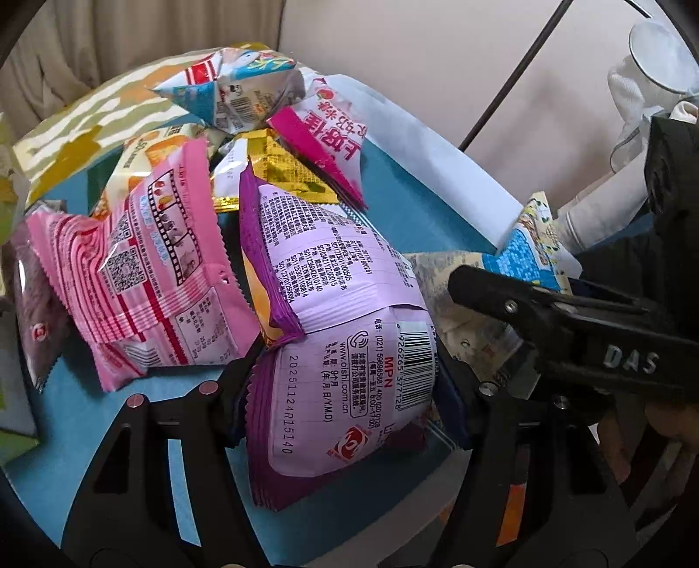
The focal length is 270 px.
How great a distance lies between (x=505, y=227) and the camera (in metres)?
0.182

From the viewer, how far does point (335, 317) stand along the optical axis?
0.079 m

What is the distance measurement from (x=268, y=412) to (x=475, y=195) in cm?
20.2

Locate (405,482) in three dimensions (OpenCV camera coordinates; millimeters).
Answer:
(34, 125, 120)

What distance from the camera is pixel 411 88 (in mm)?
649

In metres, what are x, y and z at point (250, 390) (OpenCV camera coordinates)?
(-0.031, 0.037, 0.075)

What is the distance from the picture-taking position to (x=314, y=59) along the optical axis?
848 millimetres

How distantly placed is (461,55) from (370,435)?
31.34 inches

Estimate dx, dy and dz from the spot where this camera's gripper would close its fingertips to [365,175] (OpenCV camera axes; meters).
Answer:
(0.016, -0.123, 0.107)

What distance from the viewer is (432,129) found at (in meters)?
0.676

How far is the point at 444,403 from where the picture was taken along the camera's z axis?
80mm

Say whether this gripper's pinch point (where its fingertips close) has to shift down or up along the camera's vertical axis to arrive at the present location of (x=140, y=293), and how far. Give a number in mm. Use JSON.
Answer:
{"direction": "up", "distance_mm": 24}

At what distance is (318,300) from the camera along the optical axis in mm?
80

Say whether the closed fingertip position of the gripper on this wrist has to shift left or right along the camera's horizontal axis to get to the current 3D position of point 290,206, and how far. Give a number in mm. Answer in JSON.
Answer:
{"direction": "left", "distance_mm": 21}

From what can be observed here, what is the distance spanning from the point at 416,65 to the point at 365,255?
0.801m

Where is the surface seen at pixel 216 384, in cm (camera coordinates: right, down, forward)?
(-4.3, 3.7, 7.4)

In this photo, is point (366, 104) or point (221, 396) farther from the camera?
point (366, 104)

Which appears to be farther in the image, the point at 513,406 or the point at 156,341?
the point at 156,341

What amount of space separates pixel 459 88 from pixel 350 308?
0.746 metres

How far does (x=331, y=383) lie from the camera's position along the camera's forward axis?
7.4 centimetres

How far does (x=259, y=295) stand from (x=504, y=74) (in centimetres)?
73.2

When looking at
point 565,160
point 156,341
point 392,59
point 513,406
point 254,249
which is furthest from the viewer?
point 392,59

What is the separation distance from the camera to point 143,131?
17.47 inches

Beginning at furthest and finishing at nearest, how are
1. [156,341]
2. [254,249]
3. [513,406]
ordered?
[156,341], [254,249], [513,406]

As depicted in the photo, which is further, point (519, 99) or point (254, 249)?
point (519, 99)

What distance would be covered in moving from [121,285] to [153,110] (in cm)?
72.9

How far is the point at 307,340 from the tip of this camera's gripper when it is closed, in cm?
5.6
